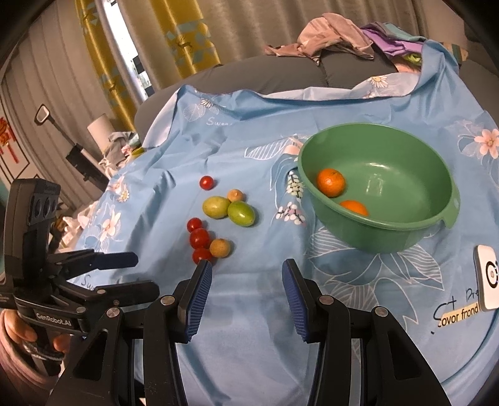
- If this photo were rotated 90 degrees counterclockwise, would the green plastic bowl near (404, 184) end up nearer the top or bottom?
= top
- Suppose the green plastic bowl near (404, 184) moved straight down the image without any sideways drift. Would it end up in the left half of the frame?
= no
